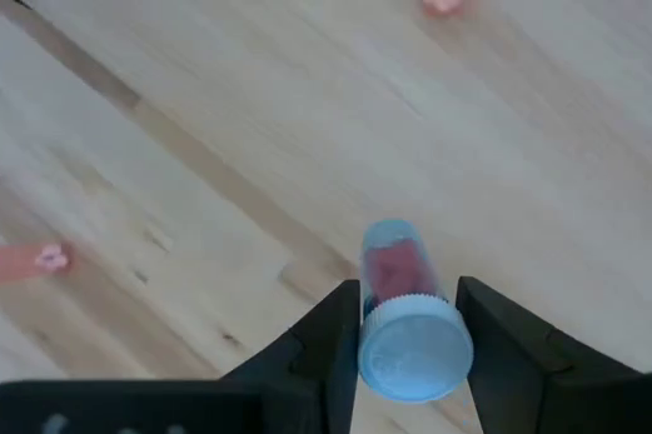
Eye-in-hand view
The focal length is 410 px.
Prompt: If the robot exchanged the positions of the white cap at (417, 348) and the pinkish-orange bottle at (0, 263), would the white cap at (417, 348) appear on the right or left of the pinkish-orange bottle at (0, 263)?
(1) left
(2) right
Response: 1

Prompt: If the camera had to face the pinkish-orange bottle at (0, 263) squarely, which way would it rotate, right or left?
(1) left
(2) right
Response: 1

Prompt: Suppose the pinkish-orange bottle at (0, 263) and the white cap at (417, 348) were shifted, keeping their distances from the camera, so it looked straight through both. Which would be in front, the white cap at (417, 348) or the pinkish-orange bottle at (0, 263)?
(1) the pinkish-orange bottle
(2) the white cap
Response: 2

